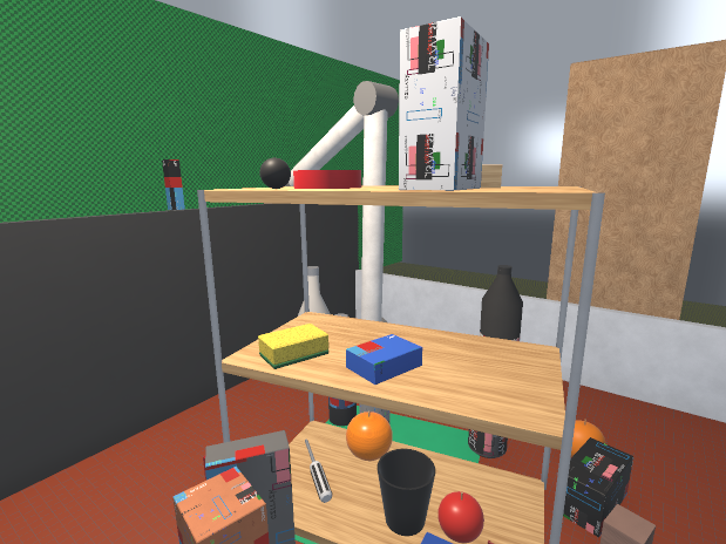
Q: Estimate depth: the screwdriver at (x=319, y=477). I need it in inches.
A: Its depth is about 25.4 in.
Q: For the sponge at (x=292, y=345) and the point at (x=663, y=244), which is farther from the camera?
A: The point at (x=663, y=244), by depth.
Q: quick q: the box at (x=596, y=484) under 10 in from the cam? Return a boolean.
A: false
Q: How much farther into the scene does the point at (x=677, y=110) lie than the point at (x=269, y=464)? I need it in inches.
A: About 26.1 in.
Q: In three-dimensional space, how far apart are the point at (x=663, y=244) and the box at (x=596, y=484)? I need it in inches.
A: Approximately 37.9 in.
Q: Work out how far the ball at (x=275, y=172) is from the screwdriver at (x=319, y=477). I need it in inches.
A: Around 18.8 in.
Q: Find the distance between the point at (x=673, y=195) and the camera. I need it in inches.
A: About 46.8 in from the camera.
